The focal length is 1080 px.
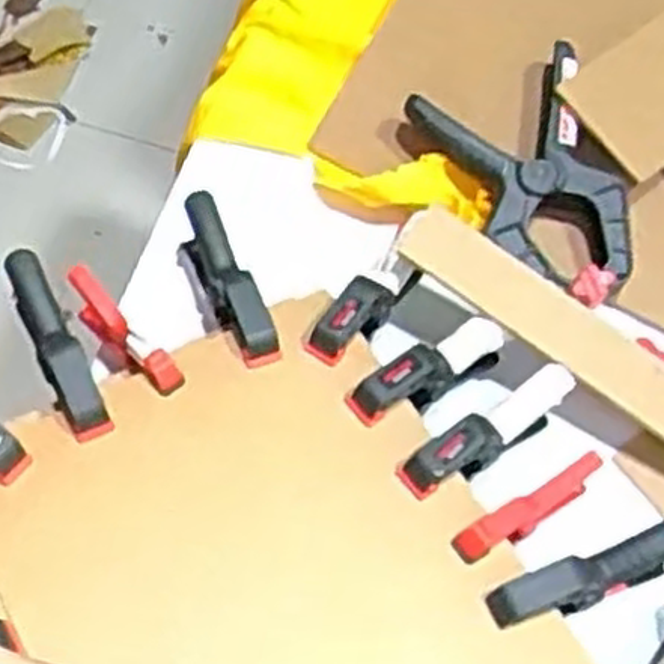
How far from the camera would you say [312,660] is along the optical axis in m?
0.529

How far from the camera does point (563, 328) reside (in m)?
0.607

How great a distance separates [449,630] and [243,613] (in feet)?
0.340

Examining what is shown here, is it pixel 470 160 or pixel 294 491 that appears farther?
pixel 470 160

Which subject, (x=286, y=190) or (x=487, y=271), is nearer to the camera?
(x=487, y=271)

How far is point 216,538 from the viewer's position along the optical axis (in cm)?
55.6

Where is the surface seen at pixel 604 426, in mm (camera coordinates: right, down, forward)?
(160, 56, 642)

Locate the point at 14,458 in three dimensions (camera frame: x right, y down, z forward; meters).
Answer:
(-0.165, 0.066, 0.551)

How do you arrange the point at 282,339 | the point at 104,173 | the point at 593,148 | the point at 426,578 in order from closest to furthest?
the point at 426,578 < the point at 282,339 < the point at 593,148 < the point at 104,173

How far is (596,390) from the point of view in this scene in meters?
0.608

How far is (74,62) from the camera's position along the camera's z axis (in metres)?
1.740

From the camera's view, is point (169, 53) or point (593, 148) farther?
point (169, 53)

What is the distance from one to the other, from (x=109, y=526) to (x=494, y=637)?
20.4 centimetres

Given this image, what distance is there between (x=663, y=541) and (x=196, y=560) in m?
0.237

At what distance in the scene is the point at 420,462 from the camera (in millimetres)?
560

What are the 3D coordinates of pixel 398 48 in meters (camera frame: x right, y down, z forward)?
(0.053, -0.227, 0.887)

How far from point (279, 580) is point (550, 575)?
0.444 feet

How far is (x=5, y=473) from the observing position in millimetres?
552

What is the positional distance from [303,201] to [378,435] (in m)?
0.208

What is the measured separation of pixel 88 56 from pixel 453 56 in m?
1.027

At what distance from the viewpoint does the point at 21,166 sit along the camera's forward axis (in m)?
1.684

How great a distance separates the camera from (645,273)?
28.06 inches

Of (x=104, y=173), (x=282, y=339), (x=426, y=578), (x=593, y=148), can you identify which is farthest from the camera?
(x=104, y=173)
